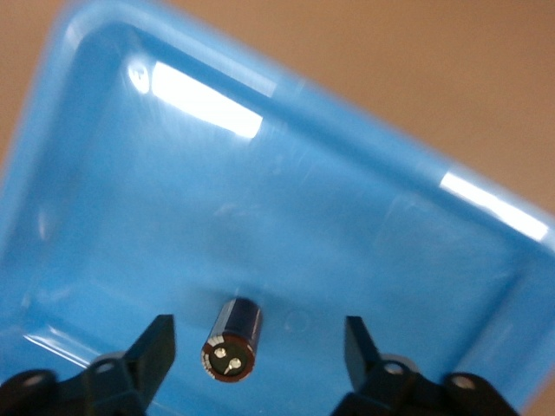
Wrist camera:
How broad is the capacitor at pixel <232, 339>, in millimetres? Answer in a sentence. The span of the capacitor at pixel <232, 339> from edge to edge is 27 millimetres.
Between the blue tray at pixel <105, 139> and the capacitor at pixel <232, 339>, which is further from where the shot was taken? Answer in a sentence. Out of the capacitor at pixel <232, 339> and the blue tray at pixel <105, 139>, the one further from the camera is the blue tray.
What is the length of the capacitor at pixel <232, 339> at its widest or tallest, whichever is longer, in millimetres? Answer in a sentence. The estimated length of the capacitor at pixel <232, 339> is 51 millimetres.
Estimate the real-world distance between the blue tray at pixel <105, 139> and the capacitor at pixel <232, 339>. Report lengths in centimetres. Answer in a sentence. Between the blue tray at pixel <105, 139> and the capacitor at pixel <232, 339>, the distance is 14.2 centimetres.
